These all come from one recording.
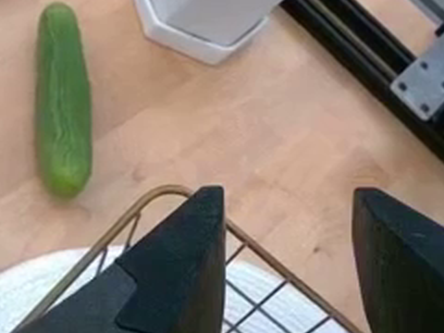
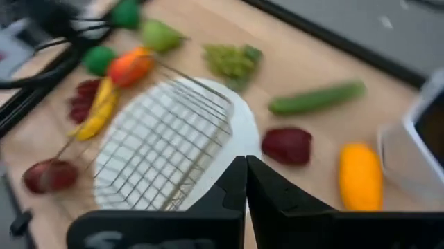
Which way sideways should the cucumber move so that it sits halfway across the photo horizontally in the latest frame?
Left
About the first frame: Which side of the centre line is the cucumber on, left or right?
Left
